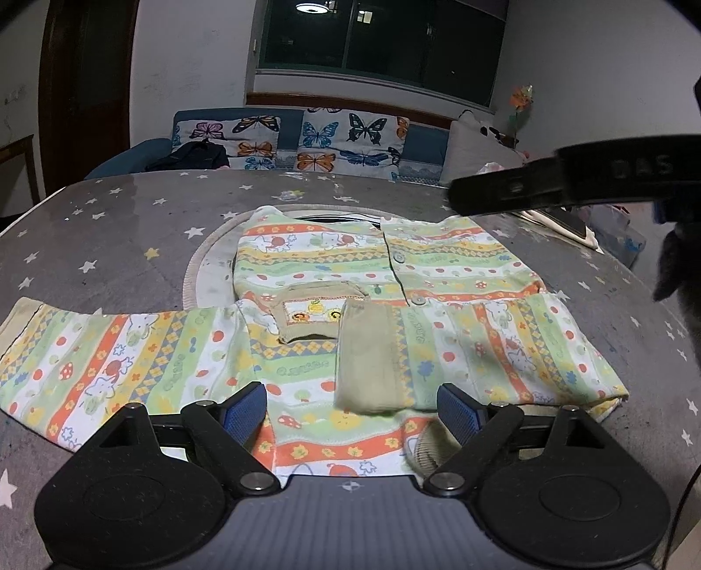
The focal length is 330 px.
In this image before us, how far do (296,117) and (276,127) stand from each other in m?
0.131

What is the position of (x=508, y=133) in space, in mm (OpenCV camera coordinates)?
(1324, -1483, 2252)

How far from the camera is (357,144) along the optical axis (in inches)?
66.42

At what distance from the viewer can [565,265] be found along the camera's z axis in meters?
0.433

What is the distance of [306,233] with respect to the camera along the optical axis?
0.343 m

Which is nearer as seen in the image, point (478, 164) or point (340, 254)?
point (340, 254)

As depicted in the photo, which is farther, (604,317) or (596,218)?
(596,218)

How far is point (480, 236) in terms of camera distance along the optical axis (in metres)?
0.398

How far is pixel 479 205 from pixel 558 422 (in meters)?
0.090

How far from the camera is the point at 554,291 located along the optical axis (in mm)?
352

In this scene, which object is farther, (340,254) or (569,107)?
(569,107)

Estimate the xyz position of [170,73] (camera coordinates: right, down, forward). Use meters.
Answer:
(-1.129, -1.448, 1.377)

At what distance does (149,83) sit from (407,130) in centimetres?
168.7

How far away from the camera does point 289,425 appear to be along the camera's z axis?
0.518 ft

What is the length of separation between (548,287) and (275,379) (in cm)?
34.4

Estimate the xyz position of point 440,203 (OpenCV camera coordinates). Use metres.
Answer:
(0.153, -0.186, 0.540)

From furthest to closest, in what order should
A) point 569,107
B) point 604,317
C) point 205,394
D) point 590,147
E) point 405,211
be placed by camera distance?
point 569,107 > point 405,211 > point 604,317 > point 205,394 > point 590,147

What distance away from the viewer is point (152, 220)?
35.1cm

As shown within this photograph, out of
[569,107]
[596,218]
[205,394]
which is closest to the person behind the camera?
[205,394]

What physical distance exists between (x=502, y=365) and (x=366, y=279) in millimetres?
147

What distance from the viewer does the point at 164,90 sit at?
143.6cm

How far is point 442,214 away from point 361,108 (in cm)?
188.5

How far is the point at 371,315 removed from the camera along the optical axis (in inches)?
9.92
